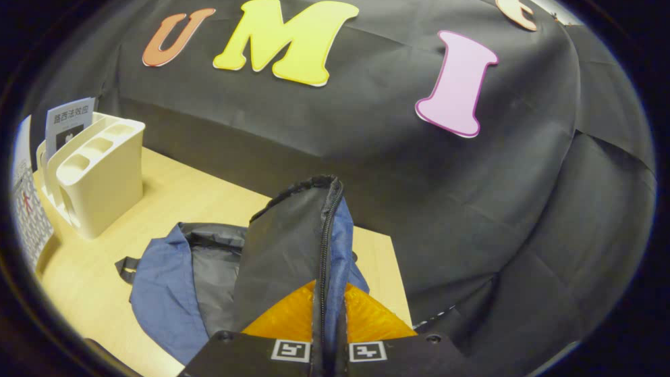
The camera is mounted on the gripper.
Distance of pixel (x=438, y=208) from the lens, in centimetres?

52.5cm.

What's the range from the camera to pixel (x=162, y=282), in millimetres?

223mm.

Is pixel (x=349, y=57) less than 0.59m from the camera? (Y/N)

Y.

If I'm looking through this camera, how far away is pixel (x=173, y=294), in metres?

0.218m.

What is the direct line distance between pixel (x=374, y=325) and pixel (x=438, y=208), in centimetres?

50.7cm.

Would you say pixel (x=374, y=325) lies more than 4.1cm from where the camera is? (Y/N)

Y.

